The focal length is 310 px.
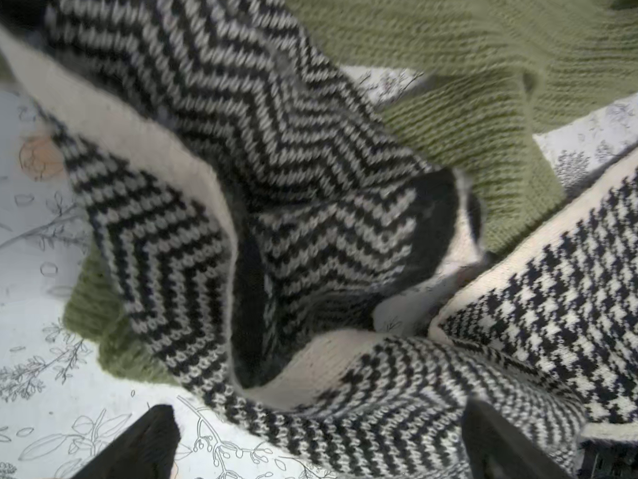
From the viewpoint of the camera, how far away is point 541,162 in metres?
0.223

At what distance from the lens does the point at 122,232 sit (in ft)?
0.361

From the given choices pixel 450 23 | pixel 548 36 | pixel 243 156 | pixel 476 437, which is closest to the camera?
pixel 476 437

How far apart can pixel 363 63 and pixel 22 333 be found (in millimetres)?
210

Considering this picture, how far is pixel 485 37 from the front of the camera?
0.164 meters

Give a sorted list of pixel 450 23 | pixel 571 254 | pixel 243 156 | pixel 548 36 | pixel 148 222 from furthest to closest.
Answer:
1. pixel 571 254
2. pixel 548 36
3. pixel 450 23
4. pixel 243 156
5. pixel 148 222

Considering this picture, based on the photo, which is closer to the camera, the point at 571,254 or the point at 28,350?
the point at 28,350

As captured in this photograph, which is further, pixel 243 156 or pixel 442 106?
pixel 442 106

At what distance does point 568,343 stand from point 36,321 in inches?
14.10

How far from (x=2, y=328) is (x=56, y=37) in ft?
0.399

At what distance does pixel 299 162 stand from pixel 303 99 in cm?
2.8

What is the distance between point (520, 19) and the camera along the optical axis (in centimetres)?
19.2

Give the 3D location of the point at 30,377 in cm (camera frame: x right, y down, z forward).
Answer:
(-13.8, 6.2, 14.8)

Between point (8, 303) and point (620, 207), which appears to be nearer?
point (8, 303)

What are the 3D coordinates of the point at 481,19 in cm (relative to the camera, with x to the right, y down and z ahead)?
(8.4, -10.6, 16.3)

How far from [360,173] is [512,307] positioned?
0.177 meters

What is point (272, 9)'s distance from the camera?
13.4 cm

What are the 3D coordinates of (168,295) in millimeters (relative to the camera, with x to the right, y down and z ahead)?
(-57, 20, 118)

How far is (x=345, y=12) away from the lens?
153 millimetres

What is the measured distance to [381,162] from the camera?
14.7cm

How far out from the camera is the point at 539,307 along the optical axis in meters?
0.249

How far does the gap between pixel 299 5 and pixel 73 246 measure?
15.0cm

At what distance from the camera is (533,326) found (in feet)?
0.820
